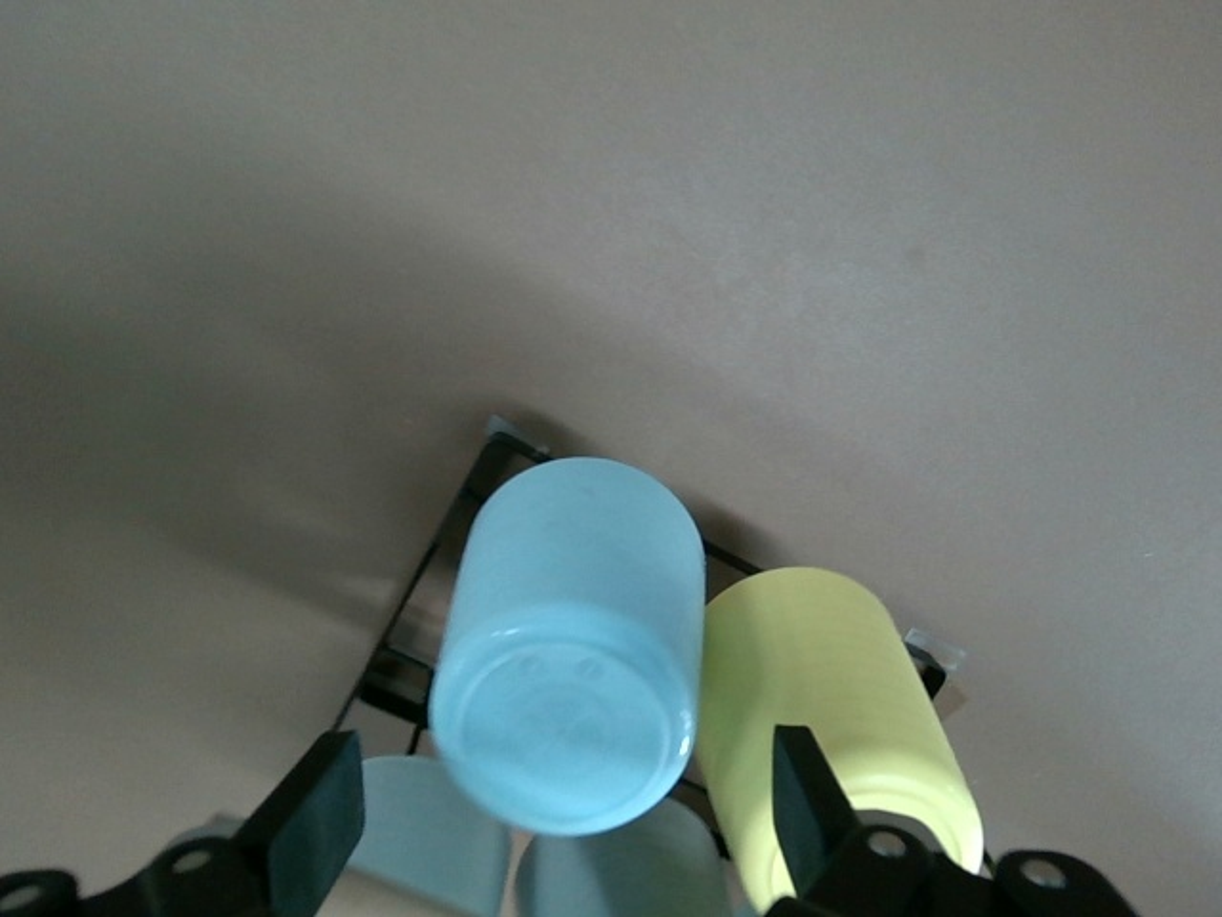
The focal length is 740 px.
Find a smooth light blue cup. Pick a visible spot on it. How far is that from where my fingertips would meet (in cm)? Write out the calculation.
Where the fingertips would meet: at (570, 746), depth ≈ 16.4 cm
Smooth light blue cup: at (566, 642), depth ≈ 16.8 cm
Forward = object depth - fingertip depth = 16.8 - 16.4 = 0.4 cm
Right of the fingertips ≈ -0.1 cm
Down from the fingertips ≈ -2.2 cm
Straight-line distance = √(forward² + right² + down²) = √(0.4² + (-0.1)² + (-2.2)²) = 2.2 cm
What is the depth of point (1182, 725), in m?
0.358
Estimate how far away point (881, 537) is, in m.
0.325
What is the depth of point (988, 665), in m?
0.344
